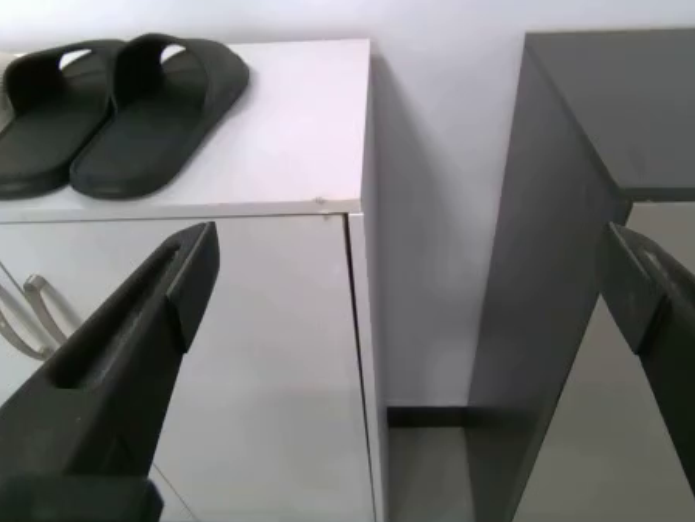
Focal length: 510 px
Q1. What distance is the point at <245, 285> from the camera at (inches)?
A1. 18.1 in

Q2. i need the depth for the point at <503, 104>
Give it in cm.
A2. 66.9 cm

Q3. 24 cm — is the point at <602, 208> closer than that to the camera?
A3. no

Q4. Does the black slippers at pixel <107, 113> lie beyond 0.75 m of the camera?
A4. no

